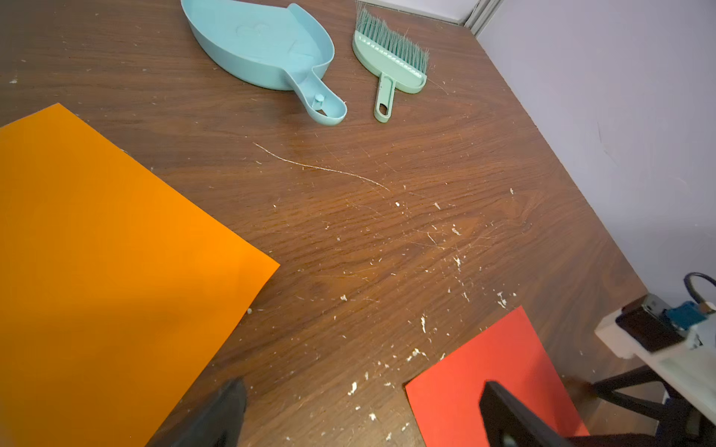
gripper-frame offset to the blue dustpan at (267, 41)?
Left 10.0 centimeters / up 14.8 centimeters / forward 27.8 centimeters.
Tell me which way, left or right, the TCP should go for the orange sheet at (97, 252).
Left.
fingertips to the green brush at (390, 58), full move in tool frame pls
Right 4.6 centimeters / up 14.6 centimeters / forward 37.0 centimeters.
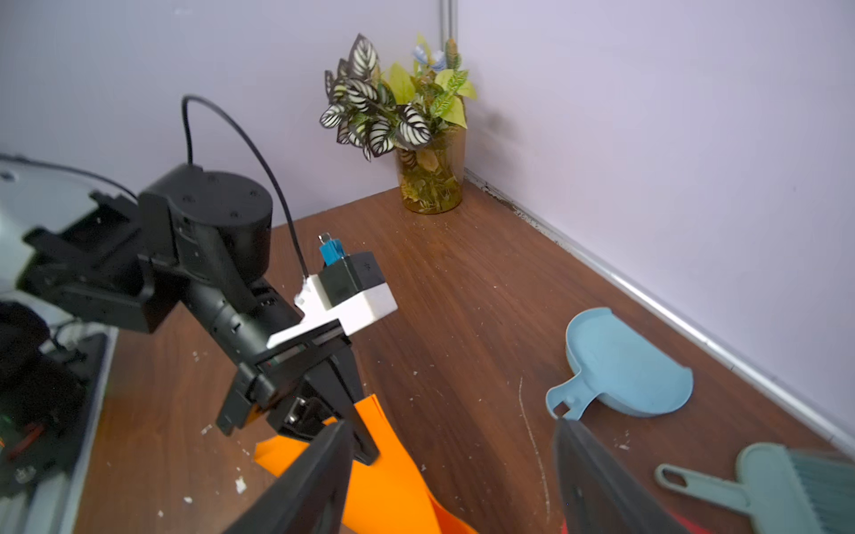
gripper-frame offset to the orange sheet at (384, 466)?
Left 4.4 centimeters / down 14.1 centimeters / forward 7.9 centimeters.
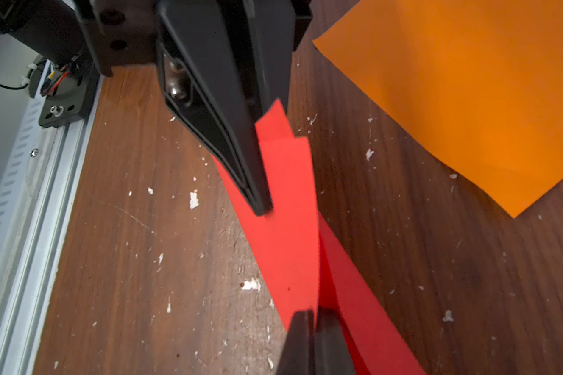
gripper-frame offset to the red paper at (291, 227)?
Left 0.4 centimeters / up 2.2 centimeters / forward 2.1 centimeters.
